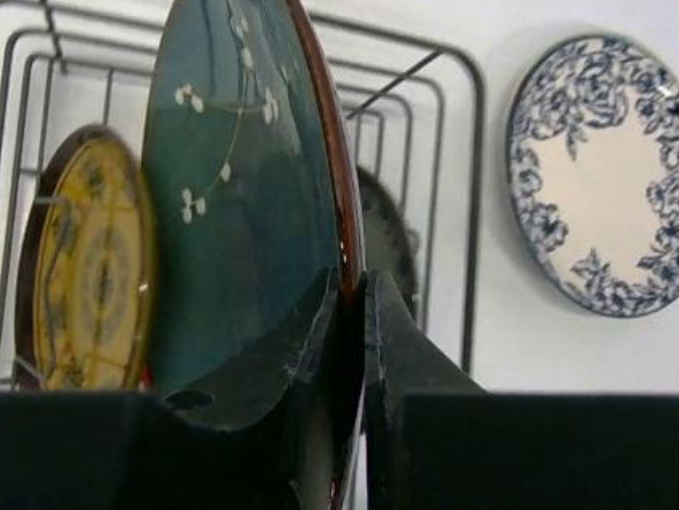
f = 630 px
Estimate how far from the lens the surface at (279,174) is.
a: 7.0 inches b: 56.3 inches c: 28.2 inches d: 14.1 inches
a

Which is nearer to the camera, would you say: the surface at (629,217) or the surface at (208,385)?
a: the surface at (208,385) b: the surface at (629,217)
a

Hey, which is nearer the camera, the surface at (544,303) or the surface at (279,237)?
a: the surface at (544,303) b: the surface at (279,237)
b

